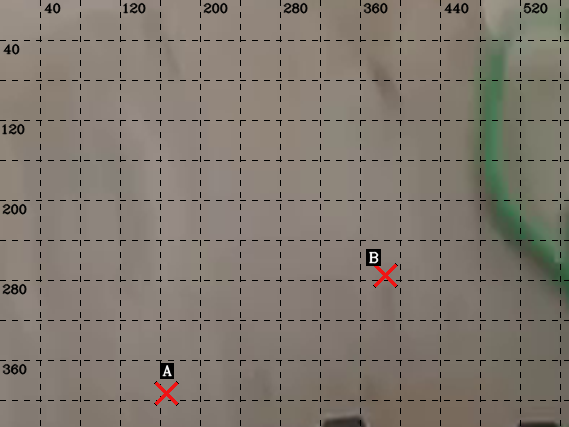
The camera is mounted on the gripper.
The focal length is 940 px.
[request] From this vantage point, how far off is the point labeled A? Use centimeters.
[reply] 12.8
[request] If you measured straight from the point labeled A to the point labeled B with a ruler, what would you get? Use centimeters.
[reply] 3.4
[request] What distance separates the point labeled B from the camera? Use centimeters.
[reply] 12.8
